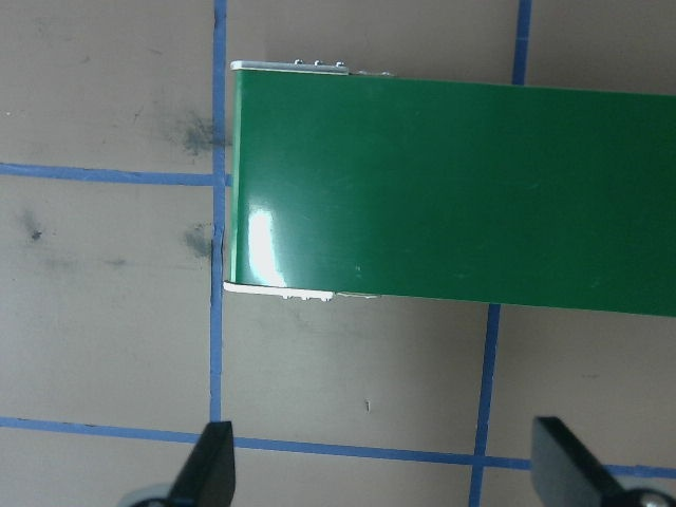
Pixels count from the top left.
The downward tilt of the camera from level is 81°.
